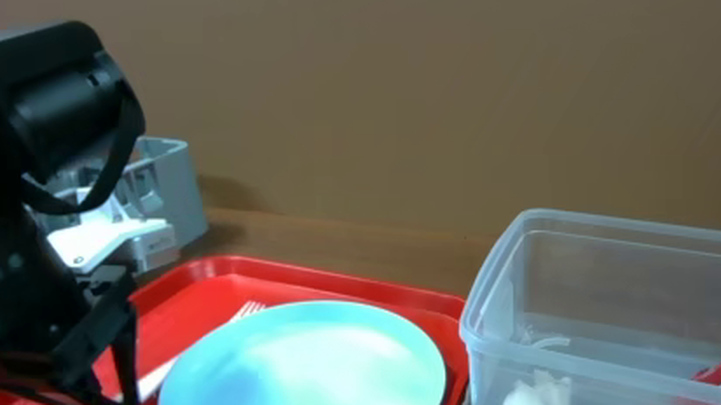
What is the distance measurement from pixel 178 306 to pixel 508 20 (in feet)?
1.313

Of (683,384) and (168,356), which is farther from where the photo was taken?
(168,356)

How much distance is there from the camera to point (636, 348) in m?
0.398

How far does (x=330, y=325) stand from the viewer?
0.450 m

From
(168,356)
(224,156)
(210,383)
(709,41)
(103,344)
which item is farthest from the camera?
(224,156)

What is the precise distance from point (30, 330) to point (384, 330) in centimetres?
23.4

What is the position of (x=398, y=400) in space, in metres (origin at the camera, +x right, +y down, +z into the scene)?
(0.026, 0.131, 0.365)

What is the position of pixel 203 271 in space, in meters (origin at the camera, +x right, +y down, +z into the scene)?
(-0.147, 0.066, 0.553)

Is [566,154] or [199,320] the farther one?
[566,154]

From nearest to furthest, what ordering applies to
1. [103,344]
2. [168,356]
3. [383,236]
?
[103,344], [168,356], [383,236]

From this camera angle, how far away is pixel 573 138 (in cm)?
55.1

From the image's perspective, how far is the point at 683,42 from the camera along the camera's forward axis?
1.595 ft

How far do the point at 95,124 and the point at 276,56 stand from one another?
15.37 inches

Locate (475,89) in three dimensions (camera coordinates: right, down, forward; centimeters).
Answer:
(11.7, -11.3, 57.3)

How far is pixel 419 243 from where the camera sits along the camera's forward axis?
0.609 meters

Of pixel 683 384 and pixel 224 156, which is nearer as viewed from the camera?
pixel 683 384

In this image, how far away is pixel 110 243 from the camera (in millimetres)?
348

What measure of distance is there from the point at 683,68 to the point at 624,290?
0.767ft

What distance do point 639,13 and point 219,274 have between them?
0.456m

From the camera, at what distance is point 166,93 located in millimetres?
718

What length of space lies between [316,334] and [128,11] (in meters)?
0.471

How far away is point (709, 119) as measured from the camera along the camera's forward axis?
49.8 centimetres

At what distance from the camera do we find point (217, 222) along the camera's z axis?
68.8 cm
